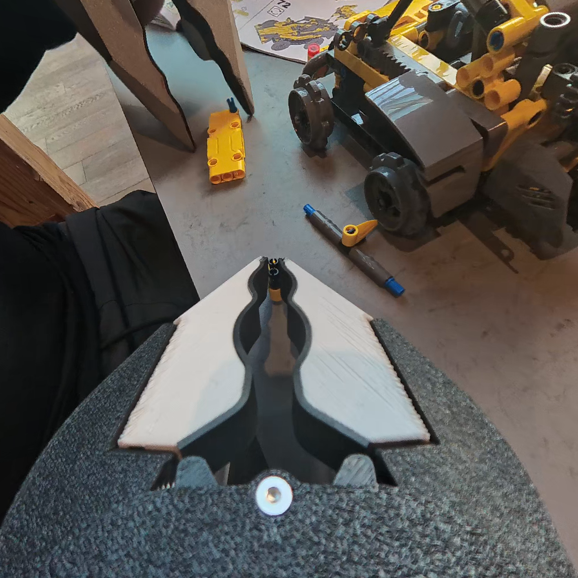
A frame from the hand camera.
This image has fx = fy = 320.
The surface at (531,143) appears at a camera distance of 12.2 cm.
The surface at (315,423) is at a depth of 6.9 cm.
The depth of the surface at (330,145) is 20.7 cm.
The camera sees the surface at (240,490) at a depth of 5.2 cm.
